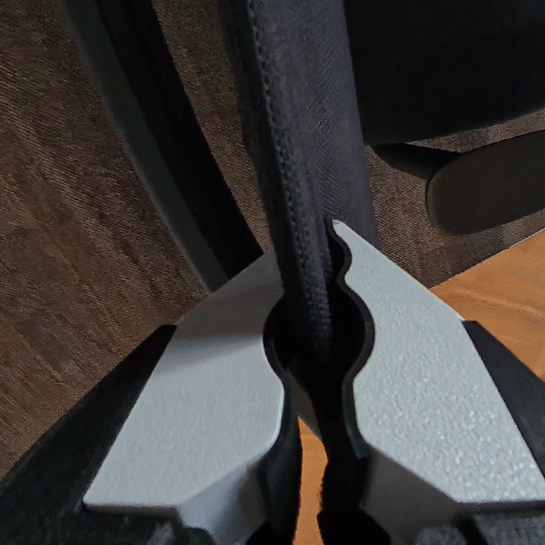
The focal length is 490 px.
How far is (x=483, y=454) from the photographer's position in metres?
0.067

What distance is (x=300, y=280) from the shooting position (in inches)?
3.75

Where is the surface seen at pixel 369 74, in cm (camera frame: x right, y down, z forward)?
(11.5, -22.3, 54.4)

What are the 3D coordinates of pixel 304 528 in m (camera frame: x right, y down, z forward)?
(0.129, 0.898, 1.693)

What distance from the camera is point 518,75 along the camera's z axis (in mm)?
576

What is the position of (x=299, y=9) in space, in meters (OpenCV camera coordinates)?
(0.009, -0.070, 0.130)

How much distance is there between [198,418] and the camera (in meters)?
0.078

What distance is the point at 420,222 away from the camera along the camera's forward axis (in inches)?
48.98

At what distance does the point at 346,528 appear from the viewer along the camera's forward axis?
101 millimetres

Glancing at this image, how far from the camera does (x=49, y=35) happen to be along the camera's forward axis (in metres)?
0.902

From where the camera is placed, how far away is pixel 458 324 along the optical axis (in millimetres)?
92

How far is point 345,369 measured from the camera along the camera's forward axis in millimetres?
104
